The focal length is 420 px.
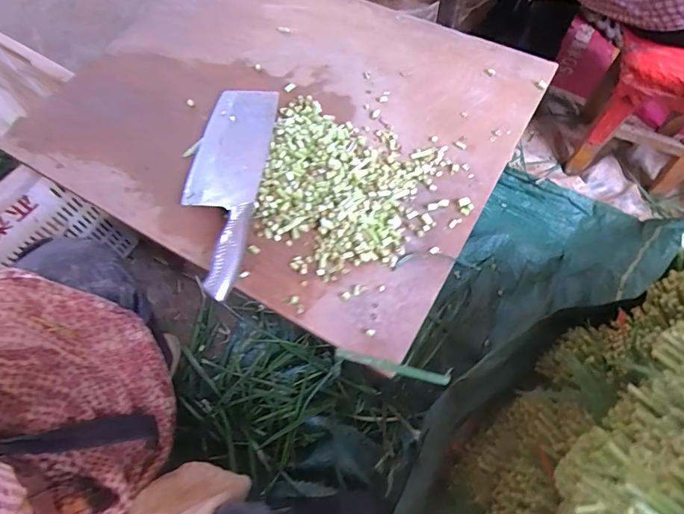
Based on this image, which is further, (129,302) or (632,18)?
(632,18)

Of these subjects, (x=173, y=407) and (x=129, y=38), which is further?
(x=129, y=38)

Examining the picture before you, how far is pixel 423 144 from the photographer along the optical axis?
1.669 ft

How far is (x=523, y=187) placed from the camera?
912 millimetres

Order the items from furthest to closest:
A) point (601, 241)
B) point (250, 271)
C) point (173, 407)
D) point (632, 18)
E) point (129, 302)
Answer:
point (601, 241) → point (632, 18) → point (173, 407) → point (129, 302) → point (250, 271)

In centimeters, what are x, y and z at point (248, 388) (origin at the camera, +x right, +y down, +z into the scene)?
(-16.5, 23.1, 73.3)

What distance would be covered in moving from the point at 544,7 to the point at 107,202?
98.8 cm

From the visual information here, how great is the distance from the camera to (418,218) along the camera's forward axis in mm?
469

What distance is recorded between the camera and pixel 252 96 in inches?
21.41

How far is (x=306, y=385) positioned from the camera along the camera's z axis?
28.75 inches

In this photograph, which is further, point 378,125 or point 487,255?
point 487,255

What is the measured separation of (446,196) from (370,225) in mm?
99

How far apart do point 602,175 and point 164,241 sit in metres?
0.923

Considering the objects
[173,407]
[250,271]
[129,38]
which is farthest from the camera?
[129,38]

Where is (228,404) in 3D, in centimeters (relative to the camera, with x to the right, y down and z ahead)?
(-19.9, 25.7, 72.5)

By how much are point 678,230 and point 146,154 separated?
85.7 centimetres

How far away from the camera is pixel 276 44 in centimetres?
59.3

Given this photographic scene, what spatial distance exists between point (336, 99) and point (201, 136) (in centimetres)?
18.0

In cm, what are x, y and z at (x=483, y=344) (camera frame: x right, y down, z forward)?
(26.9, 16.5, 79.1)

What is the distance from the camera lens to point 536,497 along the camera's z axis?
500 mm

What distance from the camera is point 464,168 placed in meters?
0.495

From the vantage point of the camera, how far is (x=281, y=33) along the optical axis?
1.978 feet

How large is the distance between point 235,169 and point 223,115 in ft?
0.293
